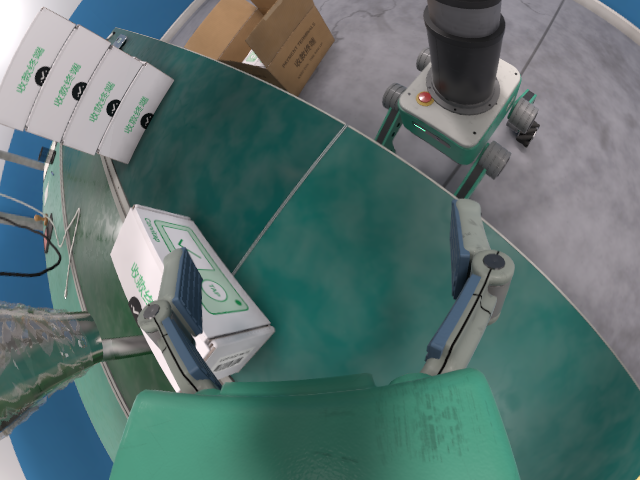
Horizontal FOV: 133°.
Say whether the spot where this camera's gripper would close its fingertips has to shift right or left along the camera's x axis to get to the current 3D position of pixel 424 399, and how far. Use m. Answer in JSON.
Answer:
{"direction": "right", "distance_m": 0.018}

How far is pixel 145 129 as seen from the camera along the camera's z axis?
46.9 centimetres

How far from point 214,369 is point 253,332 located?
55mm

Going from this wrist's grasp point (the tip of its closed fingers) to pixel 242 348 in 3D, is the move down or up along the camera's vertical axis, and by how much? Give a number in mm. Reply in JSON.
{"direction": "down", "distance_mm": 104}

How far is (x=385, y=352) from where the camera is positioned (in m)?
0.239

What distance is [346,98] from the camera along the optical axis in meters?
1.136

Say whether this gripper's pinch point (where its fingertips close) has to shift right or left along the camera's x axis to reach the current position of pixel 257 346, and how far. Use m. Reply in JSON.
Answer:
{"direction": "left", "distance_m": 0.066}

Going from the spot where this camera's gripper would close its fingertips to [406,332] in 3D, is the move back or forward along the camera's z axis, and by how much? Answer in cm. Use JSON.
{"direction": "forward", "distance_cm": 10.7}

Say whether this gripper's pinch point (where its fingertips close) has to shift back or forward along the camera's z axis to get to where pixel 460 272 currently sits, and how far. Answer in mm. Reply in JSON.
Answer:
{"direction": "back", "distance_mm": 40}

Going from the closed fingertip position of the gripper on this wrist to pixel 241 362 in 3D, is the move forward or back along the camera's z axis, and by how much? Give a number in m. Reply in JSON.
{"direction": "forward", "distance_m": 0.151}

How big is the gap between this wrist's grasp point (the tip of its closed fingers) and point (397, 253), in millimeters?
141

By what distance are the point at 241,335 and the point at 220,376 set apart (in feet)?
0.248

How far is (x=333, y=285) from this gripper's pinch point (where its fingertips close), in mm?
148

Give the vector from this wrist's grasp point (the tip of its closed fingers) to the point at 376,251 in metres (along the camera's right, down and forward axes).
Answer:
(0.055, 0.009, 0.128)

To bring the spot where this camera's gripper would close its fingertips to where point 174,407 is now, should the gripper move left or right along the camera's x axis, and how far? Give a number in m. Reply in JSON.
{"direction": "left", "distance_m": 0.026}

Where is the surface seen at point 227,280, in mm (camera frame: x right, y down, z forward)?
(-105, 46, 300)

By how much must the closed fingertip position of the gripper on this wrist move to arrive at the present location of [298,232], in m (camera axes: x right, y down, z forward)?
(-0.021, -0.009, 0.163)

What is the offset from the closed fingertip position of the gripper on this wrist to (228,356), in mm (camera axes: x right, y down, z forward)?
(-84, 108, 108)

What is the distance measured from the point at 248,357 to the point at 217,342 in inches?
3.62

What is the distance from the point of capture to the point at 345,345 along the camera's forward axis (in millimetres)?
255
